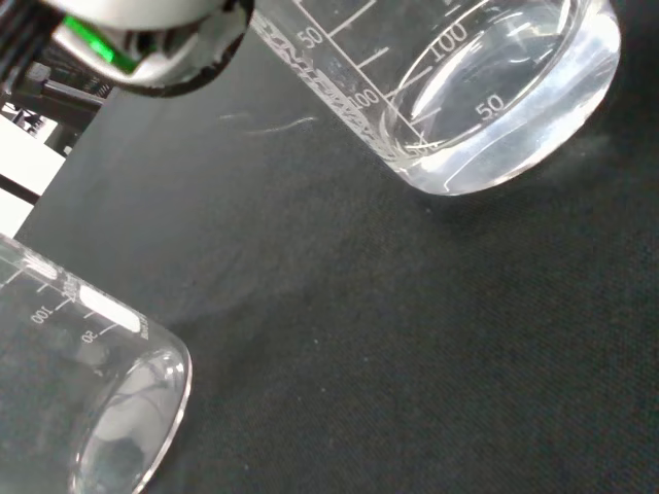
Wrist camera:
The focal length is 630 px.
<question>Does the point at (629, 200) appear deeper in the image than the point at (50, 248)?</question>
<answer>no</answer>
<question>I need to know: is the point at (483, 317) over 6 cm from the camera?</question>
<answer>yes</answer>
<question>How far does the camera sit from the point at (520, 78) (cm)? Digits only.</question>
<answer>13.7</answer>
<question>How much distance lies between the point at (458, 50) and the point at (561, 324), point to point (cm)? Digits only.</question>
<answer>6.0</answer>
